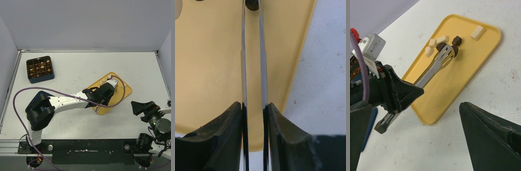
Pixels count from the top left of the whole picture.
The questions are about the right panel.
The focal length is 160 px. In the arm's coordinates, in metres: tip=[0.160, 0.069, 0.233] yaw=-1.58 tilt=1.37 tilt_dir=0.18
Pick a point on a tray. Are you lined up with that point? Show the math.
Tray: at (453, 82)
Where the gripper would land if lowered vertically: (493, 130)
Error right in the image ≈ -0.079 m
Error up in the image ≈ 0.133 m
Image right, in the arm's axes = (cos(yaw), sin(yaw)) = (cos(-1.58), sin(-1.58)) = (-0.009, -1.000)
Image up, in the arm's axes = (-sin(yaw), cos(yaw)) = (1.000, -0.009)
Move = error right · image right + error up · image up = -0.079 · (-0.009, -1.000) + 0.133 · (1.000, -0.009) = (0.134, 0.078) m
Target = tip + move = (0.160, 0.069) + (0.134, 0.078) = (0.294, 0.147) m
Length of the move = √(0.134² + 0.078²) = 0.155 m
Lined up (within 0.02 m)? 0.155 ≥ 0.02, so no
